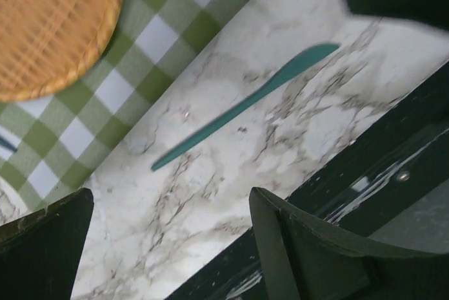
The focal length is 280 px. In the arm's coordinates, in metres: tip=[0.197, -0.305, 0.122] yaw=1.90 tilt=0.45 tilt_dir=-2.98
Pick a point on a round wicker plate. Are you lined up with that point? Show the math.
Round wicker plate: at (3, 51)
Going straight down, the gripper lands at: (166, 129)
Offset right in the picture ≈ -0.113 m
Offset up in the picture ≈ 0.066 m
Picture right, in the arm's axes = (cos(yaw), sin(yaw)) = (cos(1.90), sin(1.90)) = (-0.323, 0.946)
Picture up, in the arm's axes = (-sin(yaw), cos(yaw)) = (-0.946, -0.323)
Move = offset right × picture right + offset up × picture up = -0.113 × (-0.323, 0.946) + 0.066 × (-0.946, -0.323) = (-0.026, -0.128) m
New position = tip + move = (0.197, -0.305) + (-0.026, -0.128) = (0.171, -0.433) m
Distance to move = √((-0.026)² + (-0.128)²) = 0.131 m
Lined up (within 0.02 m)? 0.131 ≥ 0.02, so no
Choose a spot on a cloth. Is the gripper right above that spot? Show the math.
Cloth: at (66, 127)
Going straight down, the gripper lands at: (166, 129)
Offset right in the picture ≈ -0.082 m
Offset up in the picture ≈ 0.006 m
Picture right, in the arm's axes = (cos(yaw), sin(yaw)) = (cos(1.90), sin(1.90)) = (-0.323, 0.946)
Picture up, in the arm's axes = (-sin(yaw), cos(yaw)) = (-0.946, -0.323)
Move = offset right × picture right + offset up × picture up = -0.082 × (-0.323, 0.946) + 0.006 × (-0.946, -0.323) = (0.021, -0.080) m
New position = tip + move = (0.197, -0.305) + (0.021, -0.080) = (0.218, -0.385) m
Distance to move = √(0.021² + (-0.080)²) = 0.083 m
Lined up (within 0.02 m)? 0.083 ≥ 0.02, so no
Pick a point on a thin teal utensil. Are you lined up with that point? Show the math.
Thin teal utensil: at (305, 59)
Going straight down, the gripper lands at: (166, 129)
Offset right in the picture ≈ 0.116 m
Offset up in the picture ≈ 0.059 m
Picture right, in the arm's axes = (cos(yaw), sin(yaw)) = (cos(1.90), sin(1.90)) = (-0.323, 0.946)
Picture up, in the arm's axes = (-sin(yaw), cos(yaw)) = (-0.946, -0.323)
Move = offset right × picture right + offset up × picture up = 0.116 × (-0.323, 0.946) + 0.059 × (-0.946, -0.323) = (-0.093, 0.091) m
New position = tip + move = (0.197, -0.305) + (-0.093, 0.091) = (0.104, -0.214) m
Distance to move = √((-0.093)² + 0.091²) = 0.130 m
Lined up (within 0.02 m)? 0.130 ≥ 0.02, so no
